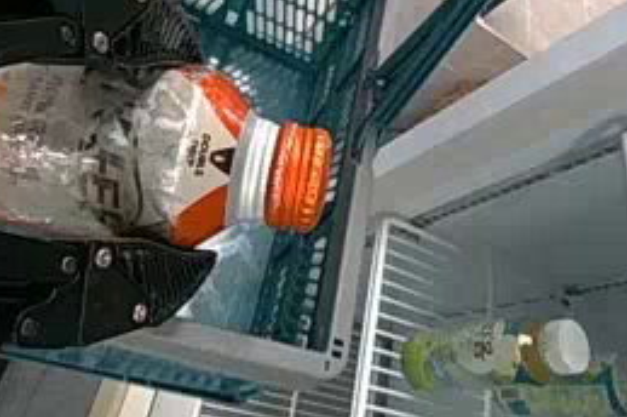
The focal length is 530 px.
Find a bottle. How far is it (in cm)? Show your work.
Location: (485, 355)
Endpoints: (491, 320), (499, 385)
Apparent size = √((499 − 491)² + (385 − 320)²) = 65 px
Physical size ≈ 5.2 cm
Depth = focal length × physical size ÷ apparent size = 530 × 5.2 ÷ 65 = 42.4 cm
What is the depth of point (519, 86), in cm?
40.6
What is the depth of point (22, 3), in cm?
12.9
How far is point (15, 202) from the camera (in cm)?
17.5
